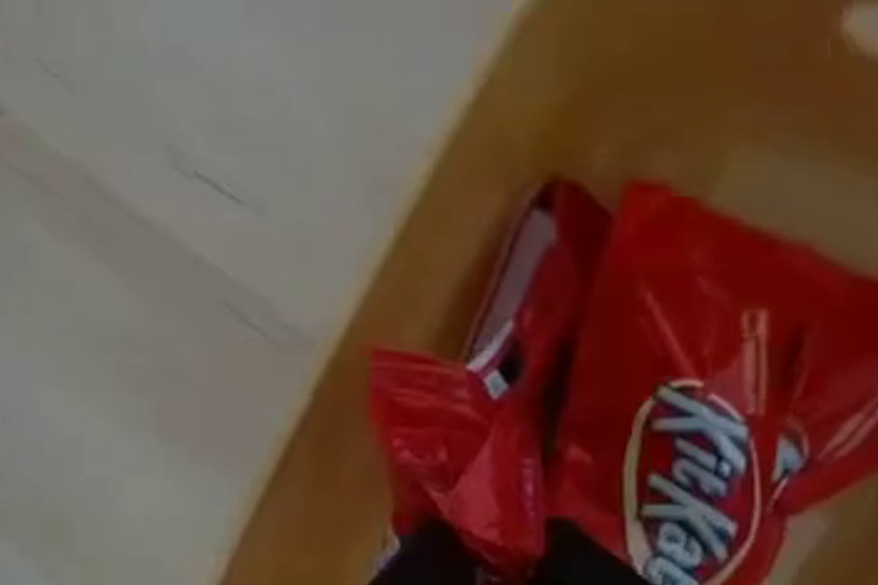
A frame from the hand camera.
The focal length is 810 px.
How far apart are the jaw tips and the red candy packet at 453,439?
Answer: 1.6 cm
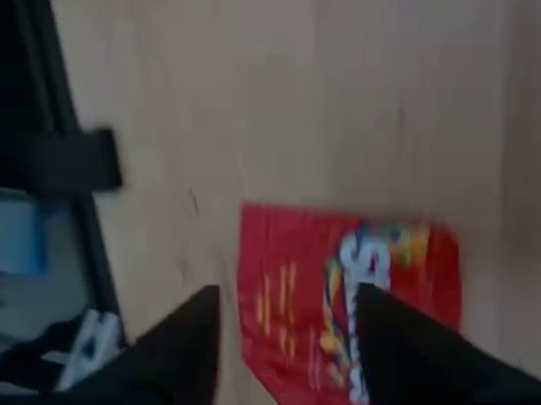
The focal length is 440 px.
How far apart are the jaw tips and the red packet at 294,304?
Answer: 3.2 cm
